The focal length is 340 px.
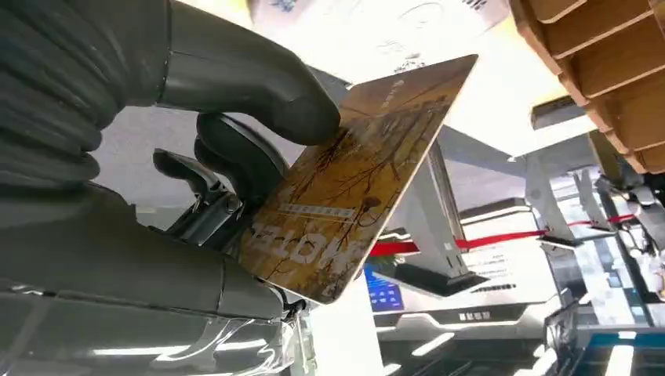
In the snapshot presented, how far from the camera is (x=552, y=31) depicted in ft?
0.476

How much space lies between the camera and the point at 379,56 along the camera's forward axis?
199mm

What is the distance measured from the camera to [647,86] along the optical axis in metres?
0.178

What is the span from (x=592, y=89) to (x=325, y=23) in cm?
12.9

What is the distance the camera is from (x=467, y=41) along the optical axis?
0.201 m

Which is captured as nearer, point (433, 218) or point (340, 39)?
point (340, 39)

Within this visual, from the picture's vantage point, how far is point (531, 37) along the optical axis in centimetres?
13.4

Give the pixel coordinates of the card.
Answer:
[361,180]

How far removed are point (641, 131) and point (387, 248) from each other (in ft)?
3.815

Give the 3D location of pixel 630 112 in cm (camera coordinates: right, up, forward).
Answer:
(16.1, 4.2, 18.1)

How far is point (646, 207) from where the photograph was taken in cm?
146.9

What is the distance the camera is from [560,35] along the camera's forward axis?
143mm

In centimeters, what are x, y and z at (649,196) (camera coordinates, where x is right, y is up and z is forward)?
(138.8, -2.4, 147.3)

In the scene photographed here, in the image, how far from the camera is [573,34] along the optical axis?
14.0 centimetres

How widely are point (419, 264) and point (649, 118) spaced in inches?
49.92

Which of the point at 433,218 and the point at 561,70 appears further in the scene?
the point at 433,218
